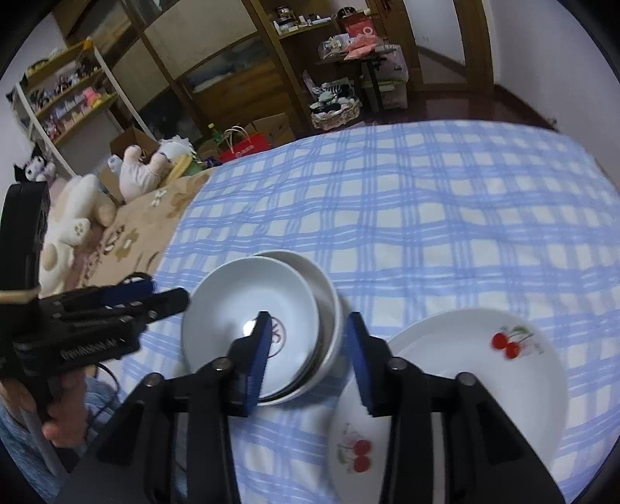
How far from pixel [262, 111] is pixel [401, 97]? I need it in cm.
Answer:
88.6 cm
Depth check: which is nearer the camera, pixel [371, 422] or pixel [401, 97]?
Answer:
pixel [371, 422]
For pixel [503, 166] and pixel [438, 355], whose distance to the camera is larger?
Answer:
pixel [503, 166]
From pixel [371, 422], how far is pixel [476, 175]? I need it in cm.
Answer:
30.6 cm
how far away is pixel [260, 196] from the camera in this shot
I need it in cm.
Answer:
38.4 cm
